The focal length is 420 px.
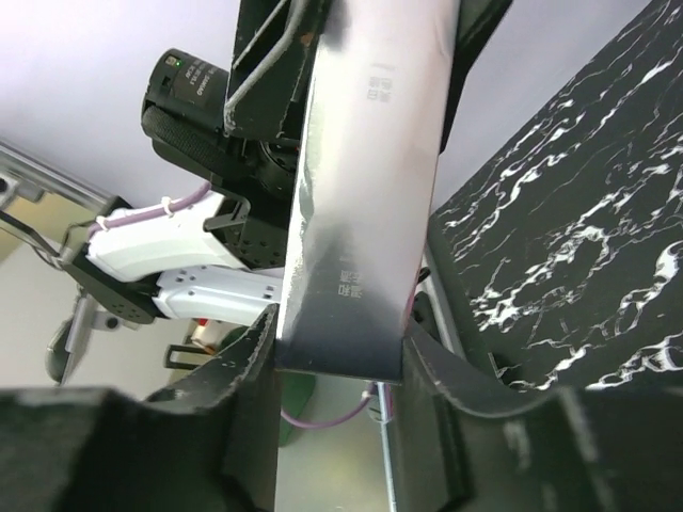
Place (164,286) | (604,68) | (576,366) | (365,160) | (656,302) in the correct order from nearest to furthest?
1. (365,160)
2. (656,302)
3. (576,366)
4. (164,286)
5. (604,68)

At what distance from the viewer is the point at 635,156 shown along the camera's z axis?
408 millimetres

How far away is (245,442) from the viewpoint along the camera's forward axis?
0.278ft

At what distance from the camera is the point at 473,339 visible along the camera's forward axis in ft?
1.54

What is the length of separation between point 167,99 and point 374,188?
0.608 ft

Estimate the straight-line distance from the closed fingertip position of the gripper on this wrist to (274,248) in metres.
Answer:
0.16

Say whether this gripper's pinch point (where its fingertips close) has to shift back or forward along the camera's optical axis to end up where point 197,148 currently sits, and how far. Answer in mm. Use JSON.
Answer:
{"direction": "forward", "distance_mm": 108}

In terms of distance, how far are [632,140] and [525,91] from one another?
0.23 metres

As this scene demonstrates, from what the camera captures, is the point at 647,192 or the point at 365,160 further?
the point at 647,192

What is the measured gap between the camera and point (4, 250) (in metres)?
1.77

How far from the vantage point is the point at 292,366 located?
0.378 ft

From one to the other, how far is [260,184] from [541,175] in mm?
373

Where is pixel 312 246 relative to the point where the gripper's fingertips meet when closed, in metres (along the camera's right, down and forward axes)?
(-0.007, -0.023, -0.035)

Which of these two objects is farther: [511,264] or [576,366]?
[511,264]

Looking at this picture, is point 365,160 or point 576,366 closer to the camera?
point 365,160

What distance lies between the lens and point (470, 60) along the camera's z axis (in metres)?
0.12

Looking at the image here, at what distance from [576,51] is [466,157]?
0.20m

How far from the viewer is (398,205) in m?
0.11

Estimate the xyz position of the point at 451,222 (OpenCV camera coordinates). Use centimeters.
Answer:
(15.6, -5.6, 61.5)

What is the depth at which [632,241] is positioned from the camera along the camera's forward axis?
0.37 m

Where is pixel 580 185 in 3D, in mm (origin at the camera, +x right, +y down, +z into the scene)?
(253, -82, 448)

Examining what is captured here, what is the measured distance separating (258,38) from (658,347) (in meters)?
0.34

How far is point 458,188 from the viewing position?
2.148 feet

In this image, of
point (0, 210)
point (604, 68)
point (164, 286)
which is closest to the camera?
point (164, 286)

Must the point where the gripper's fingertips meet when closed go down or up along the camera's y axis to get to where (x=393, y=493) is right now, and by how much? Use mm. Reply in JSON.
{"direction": "down", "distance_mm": 231}

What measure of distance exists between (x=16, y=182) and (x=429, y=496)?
77.5 cm

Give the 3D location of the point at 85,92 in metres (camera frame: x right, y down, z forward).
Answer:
(-0.384, -0.249, 0.610)
